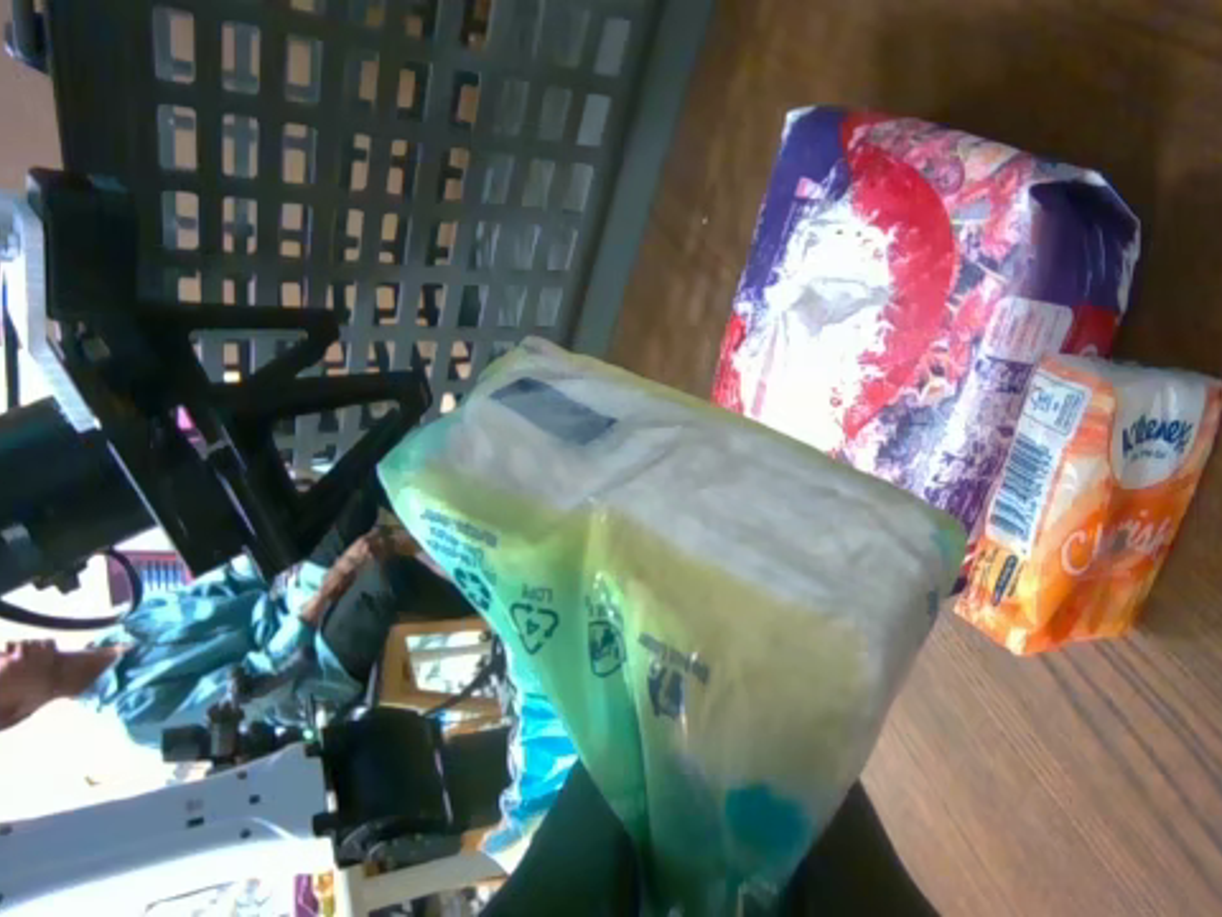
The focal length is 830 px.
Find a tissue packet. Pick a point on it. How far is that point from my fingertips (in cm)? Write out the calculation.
Where the fingertips would meet: at (695, 759), depth ≈ 9.5 cm
Tissue packet: at (1121, 421), depth ≈ 19.5 cm
Ahead = object depth - fingertip depth = 19.5 - 9.5 = 10.0 cm
Right of the fingertips ≈ 10.0 cm
Down from the fingertips ≈ -4.3 cm
Distance = √(ahead² + right² + down²) = √(10.0² + 10.0² + (-4.3)²) = 14.8 cm
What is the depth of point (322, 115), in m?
0.361
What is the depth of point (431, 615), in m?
1.838
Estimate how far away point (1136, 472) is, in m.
0.206
